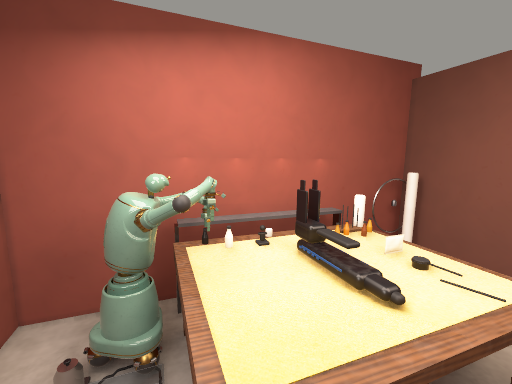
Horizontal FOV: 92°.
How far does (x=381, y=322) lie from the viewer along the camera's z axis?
102.0 centimetres

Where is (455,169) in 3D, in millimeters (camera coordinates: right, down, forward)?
(2223, -251, 2776)

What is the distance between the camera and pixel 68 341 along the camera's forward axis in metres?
1.875

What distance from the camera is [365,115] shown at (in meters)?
3.006

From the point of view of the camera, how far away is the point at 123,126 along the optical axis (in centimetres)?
210.4

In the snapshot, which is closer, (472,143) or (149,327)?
(149,327)

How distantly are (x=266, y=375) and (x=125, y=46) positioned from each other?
2424mm

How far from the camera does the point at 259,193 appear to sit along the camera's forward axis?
2641 millimetres

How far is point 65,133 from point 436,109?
379.6 cm

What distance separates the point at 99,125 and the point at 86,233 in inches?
35.95

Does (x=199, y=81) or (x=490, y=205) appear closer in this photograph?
(x=199, y=81)

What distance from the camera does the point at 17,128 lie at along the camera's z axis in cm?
185.8

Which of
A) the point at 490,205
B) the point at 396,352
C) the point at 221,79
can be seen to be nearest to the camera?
the point at 396,352

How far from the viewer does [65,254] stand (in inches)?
81.82

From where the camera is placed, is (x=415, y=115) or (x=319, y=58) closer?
(x=319, y=58)

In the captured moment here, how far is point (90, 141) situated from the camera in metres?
2.034

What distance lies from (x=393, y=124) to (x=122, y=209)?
3.221m

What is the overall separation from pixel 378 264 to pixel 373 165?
1.910 m

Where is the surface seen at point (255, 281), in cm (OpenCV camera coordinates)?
(-0.3, 48.3, 134.3)

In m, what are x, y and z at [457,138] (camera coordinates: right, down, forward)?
(2.221, -0.590, 2.745)

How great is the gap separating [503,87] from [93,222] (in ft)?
12.944

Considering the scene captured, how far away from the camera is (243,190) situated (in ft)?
8.437

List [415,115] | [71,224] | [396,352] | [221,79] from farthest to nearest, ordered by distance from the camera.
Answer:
1. [415,115]
2. [221,79]
3. [71,224]
4. [396,352]
